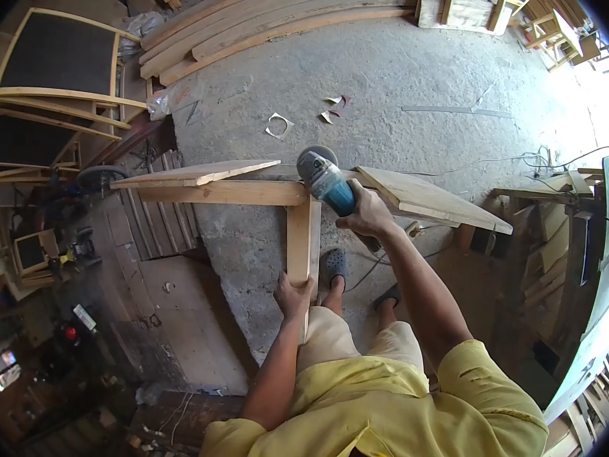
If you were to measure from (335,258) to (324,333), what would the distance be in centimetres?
55.1

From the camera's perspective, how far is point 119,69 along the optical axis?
1.087 m

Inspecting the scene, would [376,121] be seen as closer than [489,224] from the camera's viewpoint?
No

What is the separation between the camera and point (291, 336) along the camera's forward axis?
18.66 inches

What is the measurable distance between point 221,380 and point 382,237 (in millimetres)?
2164

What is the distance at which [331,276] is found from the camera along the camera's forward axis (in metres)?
1.171

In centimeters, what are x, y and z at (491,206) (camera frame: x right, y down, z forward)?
(109.1, -13.5, 106.4)

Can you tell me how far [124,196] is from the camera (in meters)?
1.487

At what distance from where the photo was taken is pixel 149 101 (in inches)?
42.35

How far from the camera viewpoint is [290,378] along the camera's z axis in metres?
0.393

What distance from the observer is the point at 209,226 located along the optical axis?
1.241 m

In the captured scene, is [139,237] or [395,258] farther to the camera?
[139,237]

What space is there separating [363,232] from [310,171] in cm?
15.2

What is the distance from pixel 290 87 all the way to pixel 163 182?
96.0 cm

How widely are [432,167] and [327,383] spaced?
3.552 ft

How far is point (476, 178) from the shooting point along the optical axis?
1028mm

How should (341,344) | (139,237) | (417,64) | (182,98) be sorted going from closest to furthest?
(341,344) < (417,64) < (182,98) < (139,237)

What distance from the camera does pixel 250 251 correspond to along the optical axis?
1236mm

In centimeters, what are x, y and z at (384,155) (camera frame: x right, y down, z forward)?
(39.9, -36.2, 109.0)

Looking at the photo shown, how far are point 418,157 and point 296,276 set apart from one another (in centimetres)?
91.4

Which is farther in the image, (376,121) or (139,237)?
(139,237)

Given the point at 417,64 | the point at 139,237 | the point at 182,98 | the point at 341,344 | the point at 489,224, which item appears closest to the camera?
the point at 489,224

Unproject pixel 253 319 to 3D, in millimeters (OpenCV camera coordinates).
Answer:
(-302, 542, 1326)
